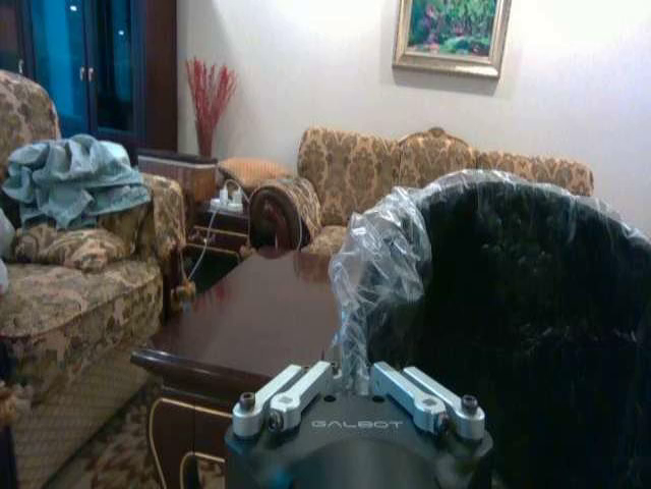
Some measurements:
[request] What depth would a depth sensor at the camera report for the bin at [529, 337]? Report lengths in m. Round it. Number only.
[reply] 0.3
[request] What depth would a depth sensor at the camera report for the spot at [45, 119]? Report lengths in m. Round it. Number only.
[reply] 1.5
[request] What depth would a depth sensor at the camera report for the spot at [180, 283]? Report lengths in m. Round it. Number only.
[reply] 1.5
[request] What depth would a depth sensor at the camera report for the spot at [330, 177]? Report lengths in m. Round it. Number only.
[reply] 2.4
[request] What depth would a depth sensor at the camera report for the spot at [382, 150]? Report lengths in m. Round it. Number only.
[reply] 2.4
